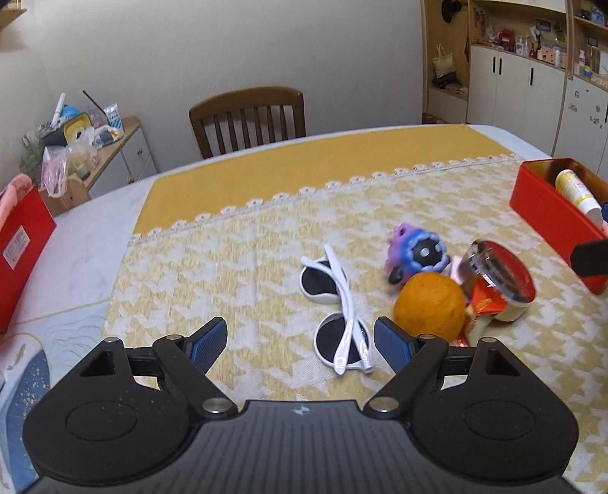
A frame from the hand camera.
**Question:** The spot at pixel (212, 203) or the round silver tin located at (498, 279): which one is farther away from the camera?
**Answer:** The spot at pixel (212, 203).

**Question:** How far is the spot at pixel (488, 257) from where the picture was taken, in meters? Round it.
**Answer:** 0.19 meters.

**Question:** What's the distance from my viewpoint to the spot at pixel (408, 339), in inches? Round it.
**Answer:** 4 inches.

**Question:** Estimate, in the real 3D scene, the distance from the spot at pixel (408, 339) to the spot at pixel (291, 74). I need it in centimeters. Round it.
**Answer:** 113 centimeters.

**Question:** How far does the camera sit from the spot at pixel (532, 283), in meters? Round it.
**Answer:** 0.18 meters.

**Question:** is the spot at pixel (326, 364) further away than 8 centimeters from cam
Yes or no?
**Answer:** Yes.

